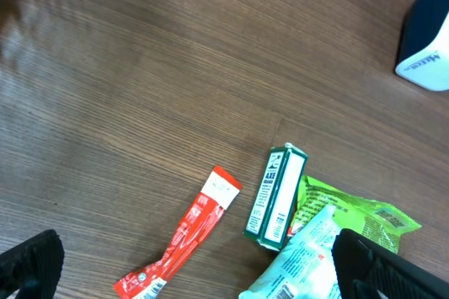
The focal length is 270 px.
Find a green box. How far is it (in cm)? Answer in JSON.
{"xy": [275, 205], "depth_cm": 25.1}
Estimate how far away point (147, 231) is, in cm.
25.3
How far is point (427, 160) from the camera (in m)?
0.355
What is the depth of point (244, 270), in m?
0.273
